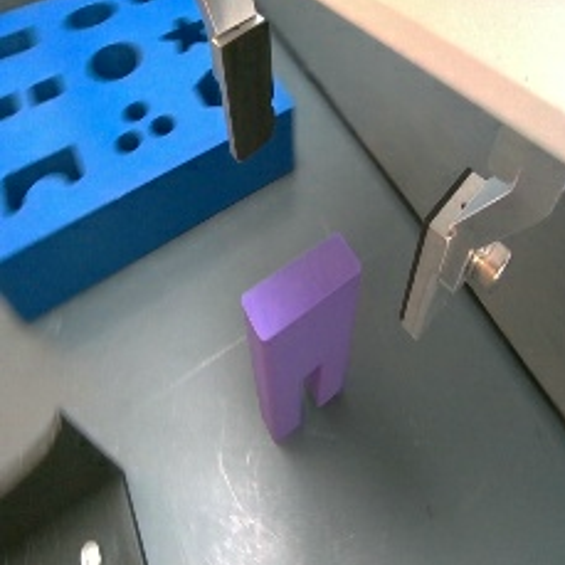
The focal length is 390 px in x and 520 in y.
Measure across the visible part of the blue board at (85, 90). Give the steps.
Real size ≈ 23.0 cm
Edges: (35, 4), (170, 237)
Apparent size = √((170 − 35)² + (237 − 4)²) = 269 px
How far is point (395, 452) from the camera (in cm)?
23.8
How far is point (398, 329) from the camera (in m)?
0.27
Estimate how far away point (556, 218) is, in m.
0.25
